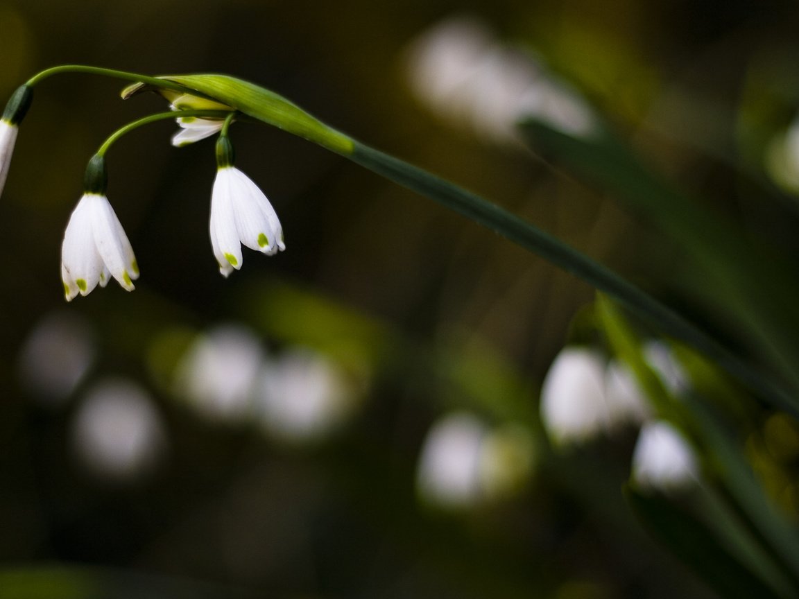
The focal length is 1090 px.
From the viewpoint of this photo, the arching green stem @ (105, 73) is 6.4 inches away.
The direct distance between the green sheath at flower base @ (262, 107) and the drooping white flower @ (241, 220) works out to 0.8 inches.
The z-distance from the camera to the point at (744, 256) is 9.8 inches.
